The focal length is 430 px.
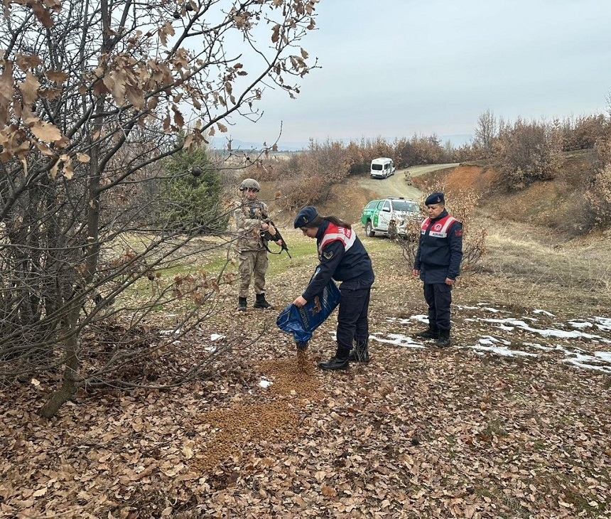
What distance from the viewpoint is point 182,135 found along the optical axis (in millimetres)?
2971

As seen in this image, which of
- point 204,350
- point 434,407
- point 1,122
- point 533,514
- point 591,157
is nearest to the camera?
point 1,122

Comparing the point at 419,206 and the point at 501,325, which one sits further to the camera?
the point at 419,206

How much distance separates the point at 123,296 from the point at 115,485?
518 centimetres

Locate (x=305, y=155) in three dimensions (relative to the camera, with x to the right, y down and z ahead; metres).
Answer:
(0.03, -8.26, 34.06)

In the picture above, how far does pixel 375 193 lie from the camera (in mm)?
31125

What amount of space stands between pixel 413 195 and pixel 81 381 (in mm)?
29328

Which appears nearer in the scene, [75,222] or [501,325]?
[75,222]

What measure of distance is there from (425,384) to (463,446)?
42.0 inches

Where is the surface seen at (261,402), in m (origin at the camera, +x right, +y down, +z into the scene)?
(-0.41, 1.31, 3.92)

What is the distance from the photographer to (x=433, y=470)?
10.4 ft

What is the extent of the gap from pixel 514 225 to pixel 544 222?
130 cm

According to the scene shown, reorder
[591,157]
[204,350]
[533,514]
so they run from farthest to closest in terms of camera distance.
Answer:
[591,157] → [204,350] → [533,514]

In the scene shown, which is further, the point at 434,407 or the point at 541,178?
the point at 541,178

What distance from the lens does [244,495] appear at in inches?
111

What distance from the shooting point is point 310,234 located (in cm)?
434

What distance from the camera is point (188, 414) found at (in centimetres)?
368

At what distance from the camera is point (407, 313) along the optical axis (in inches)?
279

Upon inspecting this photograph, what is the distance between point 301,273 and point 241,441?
7129 millimetres

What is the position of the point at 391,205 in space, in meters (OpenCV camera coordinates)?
(3.29, -2.06, 16.50)

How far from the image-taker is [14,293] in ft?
11.2

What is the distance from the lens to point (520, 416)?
3.91 metres

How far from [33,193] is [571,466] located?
4.61m
